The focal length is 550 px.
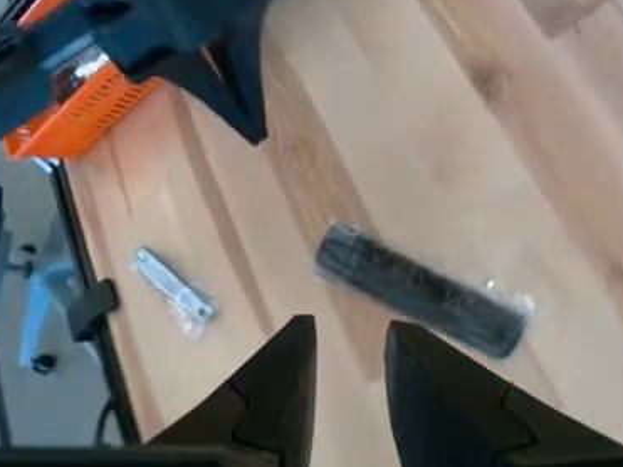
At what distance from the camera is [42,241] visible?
1710 millimetres

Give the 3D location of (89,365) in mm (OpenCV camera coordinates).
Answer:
(-667, 396, 1614)

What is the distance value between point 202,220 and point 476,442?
350 millimetres

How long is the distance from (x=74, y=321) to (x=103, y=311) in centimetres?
3.5

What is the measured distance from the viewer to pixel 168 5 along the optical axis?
16.1 cm

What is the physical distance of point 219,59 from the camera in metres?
0.238

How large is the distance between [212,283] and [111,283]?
0.102 metres

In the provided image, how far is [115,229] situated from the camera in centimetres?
44.1

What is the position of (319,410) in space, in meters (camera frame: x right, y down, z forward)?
(0.005, 0.107, 0.327)

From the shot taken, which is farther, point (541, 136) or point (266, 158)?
point (266, 158)

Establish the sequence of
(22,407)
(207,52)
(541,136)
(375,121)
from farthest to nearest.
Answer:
(22,407), (375,121), (541,136), (207,52)

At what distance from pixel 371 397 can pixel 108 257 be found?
24.9 centimetres

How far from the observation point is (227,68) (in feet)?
0.777

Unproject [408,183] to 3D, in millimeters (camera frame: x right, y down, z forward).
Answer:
(56, -29, 319)

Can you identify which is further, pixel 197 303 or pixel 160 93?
pixel 160 93

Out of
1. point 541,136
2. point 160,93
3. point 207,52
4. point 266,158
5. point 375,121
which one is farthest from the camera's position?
point 160,93

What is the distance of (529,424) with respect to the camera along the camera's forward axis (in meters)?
0.063

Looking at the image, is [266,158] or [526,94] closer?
[526,94]

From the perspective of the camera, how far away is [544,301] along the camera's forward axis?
0.274 m

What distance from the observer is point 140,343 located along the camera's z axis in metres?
0.410

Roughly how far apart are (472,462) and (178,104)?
0.401m

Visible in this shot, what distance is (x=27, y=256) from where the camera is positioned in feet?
5.425

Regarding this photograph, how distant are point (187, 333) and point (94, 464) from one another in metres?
0.366
